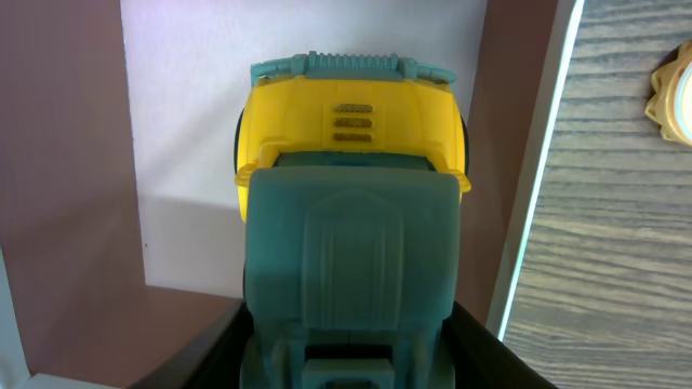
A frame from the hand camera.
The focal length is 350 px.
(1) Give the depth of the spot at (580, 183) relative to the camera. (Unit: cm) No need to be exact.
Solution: 18 cm
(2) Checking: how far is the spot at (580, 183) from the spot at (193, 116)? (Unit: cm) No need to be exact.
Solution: 21 cm
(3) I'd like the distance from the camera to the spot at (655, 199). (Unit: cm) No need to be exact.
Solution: 18 cm
